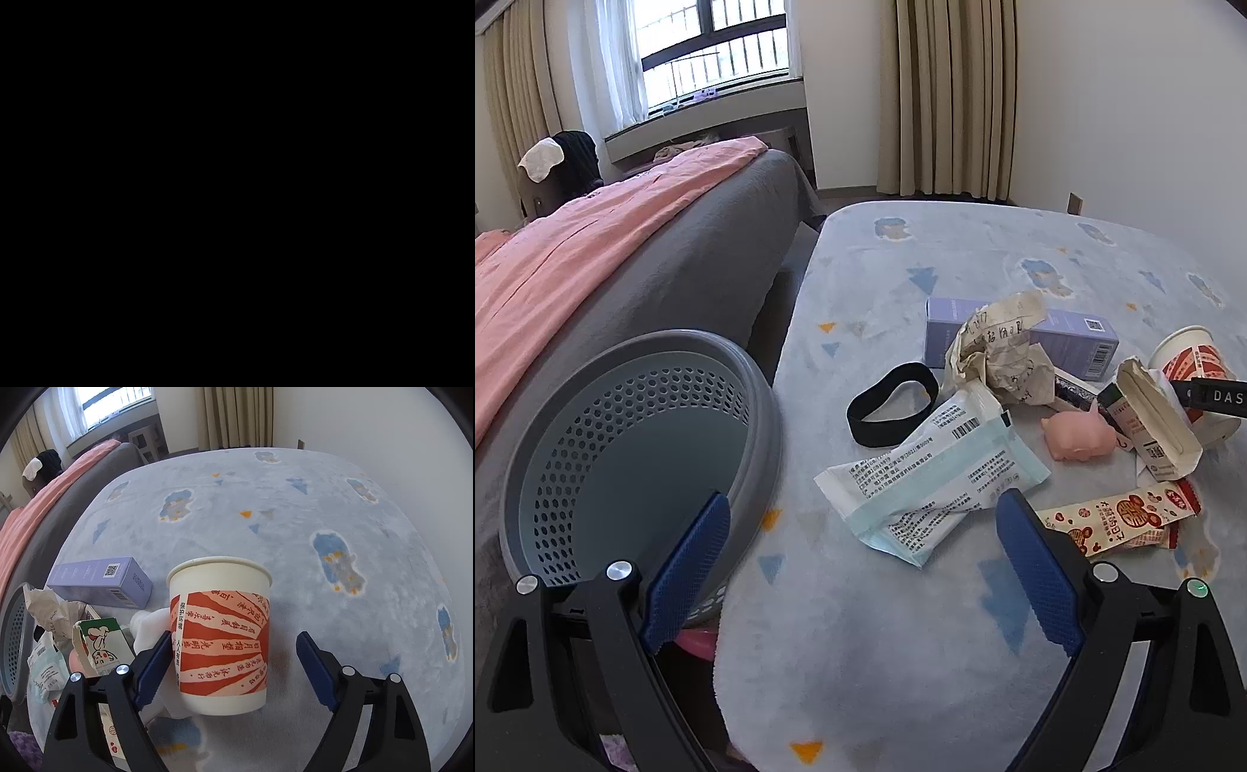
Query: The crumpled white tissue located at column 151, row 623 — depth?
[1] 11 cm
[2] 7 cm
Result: [1]
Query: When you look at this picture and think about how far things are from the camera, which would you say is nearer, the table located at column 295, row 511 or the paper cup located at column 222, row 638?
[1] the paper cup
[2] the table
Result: [1]
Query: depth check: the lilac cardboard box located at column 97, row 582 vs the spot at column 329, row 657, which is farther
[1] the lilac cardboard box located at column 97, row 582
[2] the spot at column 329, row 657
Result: [1]
